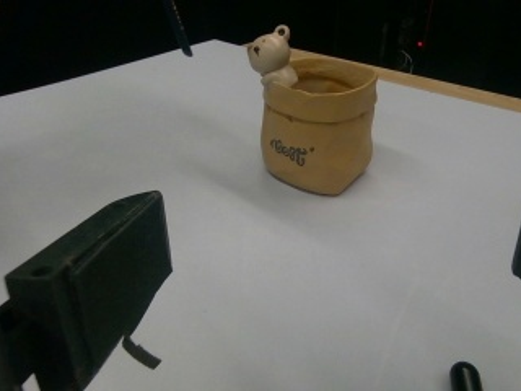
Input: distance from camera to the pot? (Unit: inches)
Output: 8.9 inches
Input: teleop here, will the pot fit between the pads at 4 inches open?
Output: yes
